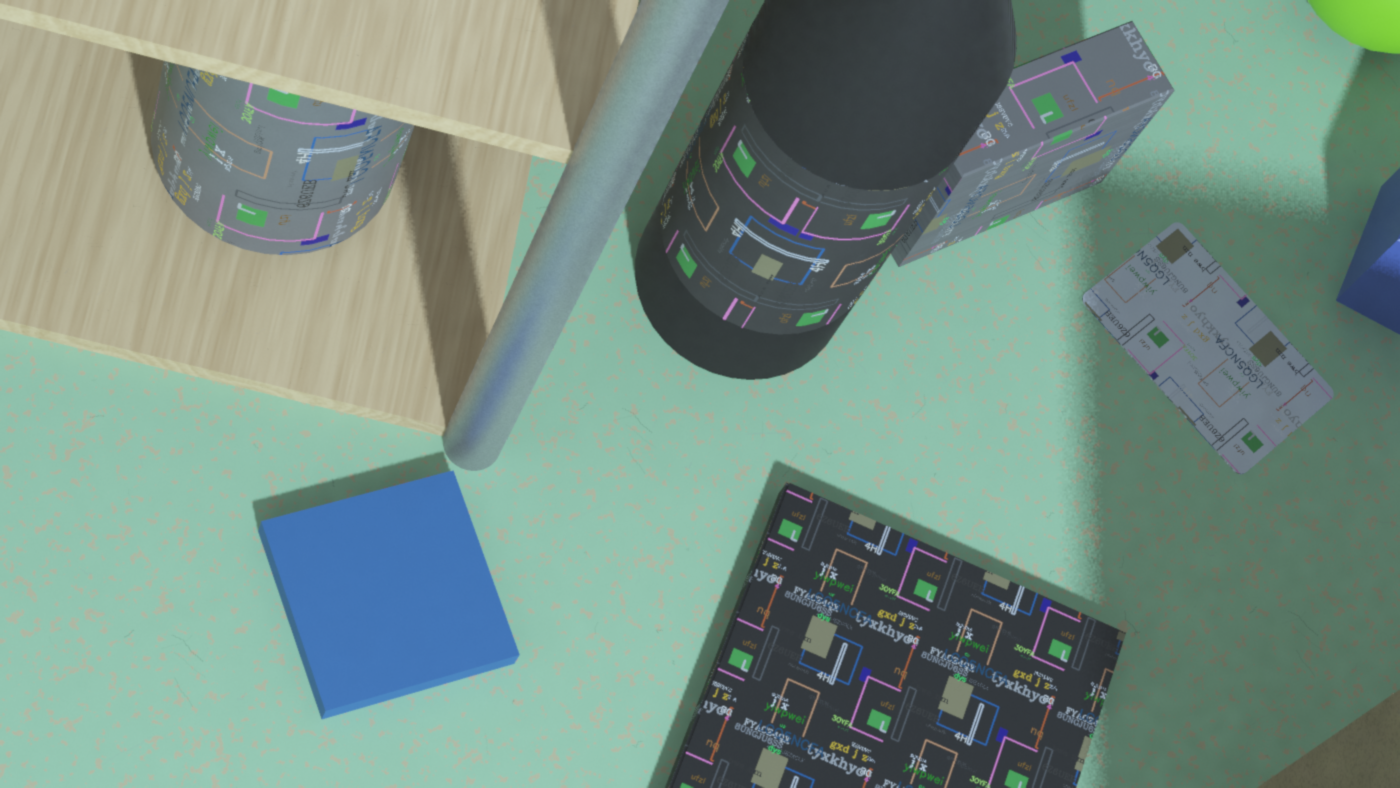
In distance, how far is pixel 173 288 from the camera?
42.00 inches

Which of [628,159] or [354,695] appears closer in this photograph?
[628,159]

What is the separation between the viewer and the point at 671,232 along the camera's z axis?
107.1 cm

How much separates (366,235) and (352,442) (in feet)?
0.24

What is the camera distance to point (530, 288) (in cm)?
95.1

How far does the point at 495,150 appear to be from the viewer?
111.6cm

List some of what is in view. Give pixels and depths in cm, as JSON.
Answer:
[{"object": "box", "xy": [1044, 138], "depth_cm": 109.3}, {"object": "tile", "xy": [387, 594], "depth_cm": 104.2}]

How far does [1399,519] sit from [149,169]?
458 mm

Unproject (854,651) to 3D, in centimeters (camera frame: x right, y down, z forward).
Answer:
(5.1, 8.6, 107.2)

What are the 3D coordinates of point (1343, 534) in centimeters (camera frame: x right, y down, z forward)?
(22.9, 5.0, 114.8)

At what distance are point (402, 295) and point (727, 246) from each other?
0.12m

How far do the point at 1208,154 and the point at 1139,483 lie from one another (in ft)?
0.46

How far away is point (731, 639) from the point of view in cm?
106.3

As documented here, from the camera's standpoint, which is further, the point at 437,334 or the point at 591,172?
the point at 437,334

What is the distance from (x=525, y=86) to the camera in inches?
35.13

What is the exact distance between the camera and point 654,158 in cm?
113.9

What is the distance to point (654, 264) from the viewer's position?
3.589 feet

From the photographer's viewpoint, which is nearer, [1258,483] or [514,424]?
[514,424]
